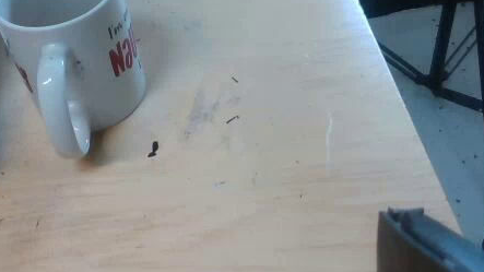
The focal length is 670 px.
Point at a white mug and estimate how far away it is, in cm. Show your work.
Pixel: (69, 44)
Edges: (19, 71), (131, 24)
Span in the image = sqrt((131 - 19)^2 + (71 - 24)^2) = 121 px
Real span: about 7.6 cm
Distance = focal length * real span / span in the image = 670 * 7.6 / 121 = 42.1 cm
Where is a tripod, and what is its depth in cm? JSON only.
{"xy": [446, 31], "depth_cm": 128.3}
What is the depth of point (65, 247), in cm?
39.5
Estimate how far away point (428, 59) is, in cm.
147.3
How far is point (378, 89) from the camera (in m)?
0.44
